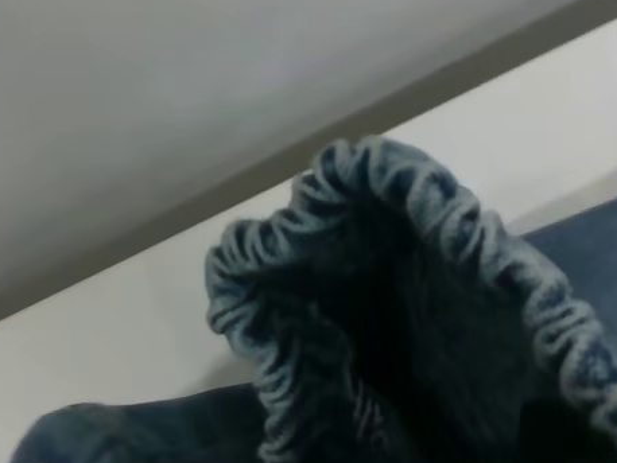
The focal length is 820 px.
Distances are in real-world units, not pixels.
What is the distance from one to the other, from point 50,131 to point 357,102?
22.6 cm

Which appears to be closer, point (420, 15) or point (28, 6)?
point (28, 6)

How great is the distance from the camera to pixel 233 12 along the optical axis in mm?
451

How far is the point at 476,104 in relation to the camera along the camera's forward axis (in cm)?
51.1

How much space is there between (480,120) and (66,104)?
0.239 meters

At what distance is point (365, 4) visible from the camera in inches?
19.99

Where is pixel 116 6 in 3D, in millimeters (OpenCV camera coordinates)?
(-92, -108, 401)

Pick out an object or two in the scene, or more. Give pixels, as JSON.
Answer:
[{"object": "waistband", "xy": [280, 440]}]

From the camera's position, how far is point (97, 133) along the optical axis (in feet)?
1.528

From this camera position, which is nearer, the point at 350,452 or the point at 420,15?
the point at 350,452

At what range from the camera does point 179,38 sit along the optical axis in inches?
17.40

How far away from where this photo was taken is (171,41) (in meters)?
0.440

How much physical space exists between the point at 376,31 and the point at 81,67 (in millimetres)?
198

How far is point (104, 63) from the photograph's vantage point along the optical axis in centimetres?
42.7

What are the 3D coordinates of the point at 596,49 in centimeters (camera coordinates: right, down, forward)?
(17.9, -11.3, 53.5)

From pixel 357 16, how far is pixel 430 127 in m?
0.081

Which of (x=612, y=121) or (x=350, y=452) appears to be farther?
(x=612, y=121)

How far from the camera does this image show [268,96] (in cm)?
52.4
